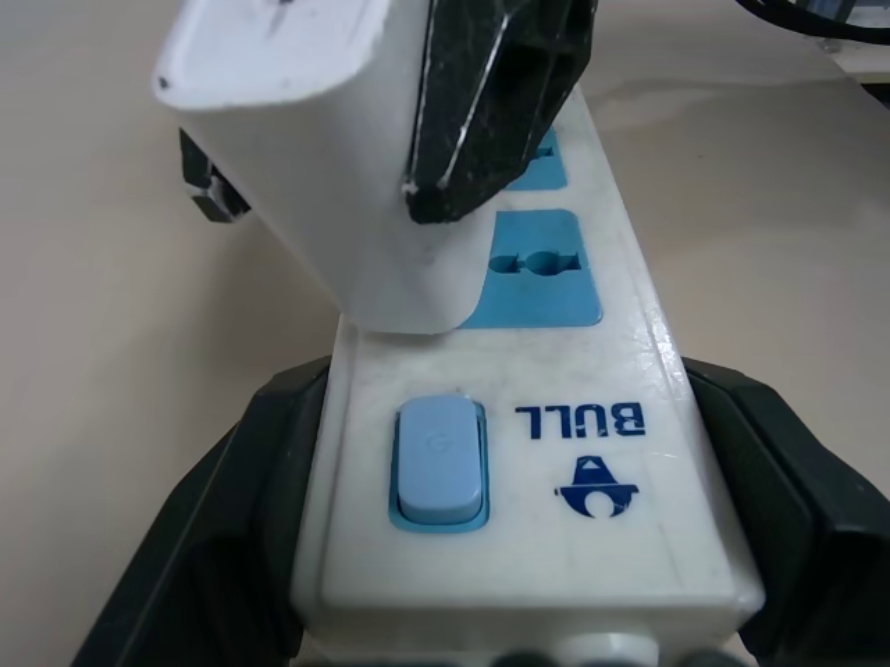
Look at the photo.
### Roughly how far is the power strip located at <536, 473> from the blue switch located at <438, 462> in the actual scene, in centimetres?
around 1.3 centimetres

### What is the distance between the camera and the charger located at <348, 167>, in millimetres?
around 53 millimetres

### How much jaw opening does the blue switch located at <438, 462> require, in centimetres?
around 1.1 centimetres

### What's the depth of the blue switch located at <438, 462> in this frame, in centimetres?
around 7.0 centimetres

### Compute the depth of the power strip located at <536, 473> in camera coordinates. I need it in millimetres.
around 72 millimetres

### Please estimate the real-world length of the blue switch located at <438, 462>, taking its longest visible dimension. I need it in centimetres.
around 1.7 centimetres

